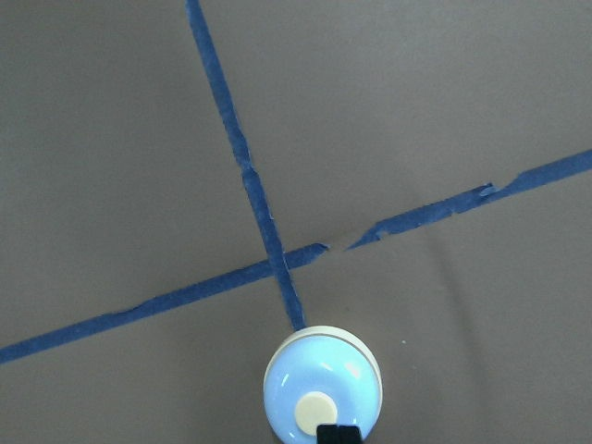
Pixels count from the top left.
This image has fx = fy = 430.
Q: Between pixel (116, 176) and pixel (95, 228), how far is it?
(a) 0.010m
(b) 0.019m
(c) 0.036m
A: (c) 0.036m
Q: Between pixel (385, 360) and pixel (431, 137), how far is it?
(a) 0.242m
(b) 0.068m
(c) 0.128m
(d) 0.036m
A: (c) 0.128m
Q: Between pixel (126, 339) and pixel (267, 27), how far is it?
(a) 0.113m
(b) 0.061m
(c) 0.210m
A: (c) 0.210m
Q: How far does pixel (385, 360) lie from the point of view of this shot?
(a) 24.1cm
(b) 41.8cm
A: (a) 24.1cm
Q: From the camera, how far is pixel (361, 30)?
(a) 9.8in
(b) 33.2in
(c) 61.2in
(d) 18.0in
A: (a) 9.8in
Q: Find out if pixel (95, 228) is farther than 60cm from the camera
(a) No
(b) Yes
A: (a) No
